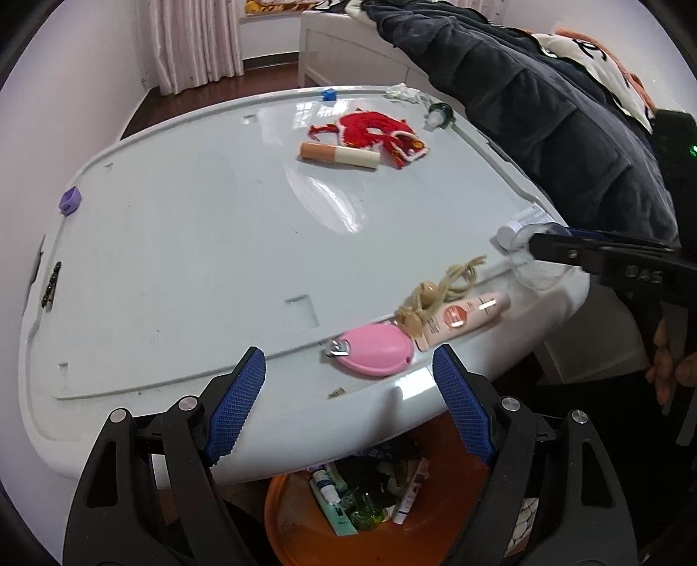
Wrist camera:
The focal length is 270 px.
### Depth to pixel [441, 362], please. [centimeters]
Its depth is about 10.8 cm.

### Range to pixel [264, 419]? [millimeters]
About 135 mm from the camera.

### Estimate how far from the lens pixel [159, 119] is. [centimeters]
99.8 cm from the camera.

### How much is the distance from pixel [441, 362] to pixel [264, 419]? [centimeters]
Estimated: 10.4 cm.

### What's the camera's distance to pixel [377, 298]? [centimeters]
I'd say 18.4 cm.

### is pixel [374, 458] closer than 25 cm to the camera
No

